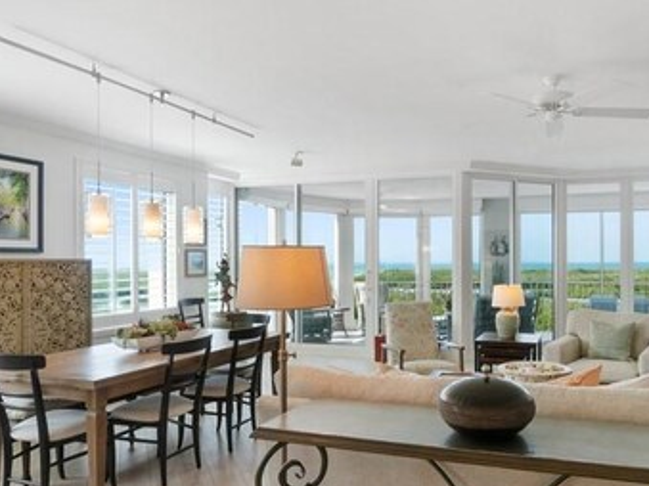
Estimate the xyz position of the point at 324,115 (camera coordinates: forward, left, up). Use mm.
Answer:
(5007, -33, 1090)

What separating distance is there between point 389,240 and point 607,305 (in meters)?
3.11

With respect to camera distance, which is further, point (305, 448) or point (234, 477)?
point (234, 477)

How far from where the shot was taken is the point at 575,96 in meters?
4.03

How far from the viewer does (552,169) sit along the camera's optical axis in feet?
23.7

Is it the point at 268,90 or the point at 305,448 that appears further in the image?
the point at 268,90

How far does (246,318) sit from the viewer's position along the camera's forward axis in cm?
546

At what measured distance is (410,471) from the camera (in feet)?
7.62

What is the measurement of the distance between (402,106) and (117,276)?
3.47 m

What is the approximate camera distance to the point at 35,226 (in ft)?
17.9

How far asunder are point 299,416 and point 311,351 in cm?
580

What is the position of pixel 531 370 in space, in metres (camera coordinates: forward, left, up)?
(3.78, -1.46, -0.90)

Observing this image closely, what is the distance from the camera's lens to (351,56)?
3540mm

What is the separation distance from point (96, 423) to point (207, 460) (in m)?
0.96

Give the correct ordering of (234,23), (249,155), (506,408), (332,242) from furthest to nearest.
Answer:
(332,242) > (249,155) > (234,23) > (506,408)

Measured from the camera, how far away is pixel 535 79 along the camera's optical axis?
12.2ft

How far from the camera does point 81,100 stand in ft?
15.5

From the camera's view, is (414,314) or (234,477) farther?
(414,314)

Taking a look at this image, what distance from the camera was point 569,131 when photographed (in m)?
5.20

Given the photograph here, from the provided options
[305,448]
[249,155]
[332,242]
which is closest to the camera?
[305,448]

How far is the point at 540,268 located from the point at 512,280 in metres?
0.46

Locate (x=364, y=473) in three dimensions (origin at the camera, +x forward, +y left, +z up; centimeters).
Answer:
(242, -18, -100)

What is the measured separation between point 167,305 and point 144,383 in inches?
127
